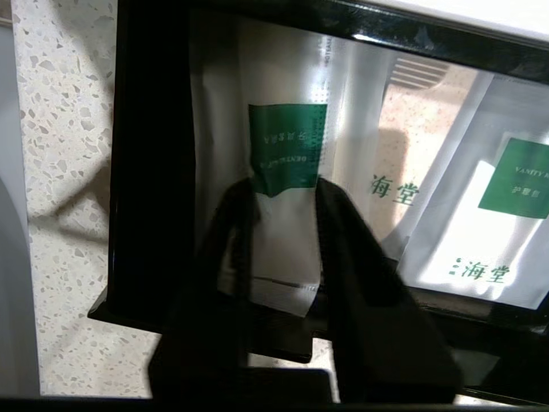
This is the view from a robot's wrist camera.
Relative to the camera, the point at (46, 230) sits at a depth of 184 mm.
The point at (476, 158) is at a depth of 142 mm.
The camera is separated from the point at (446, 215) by 152 mm.
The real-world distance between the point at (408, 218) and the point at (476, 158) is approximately 33 mm.
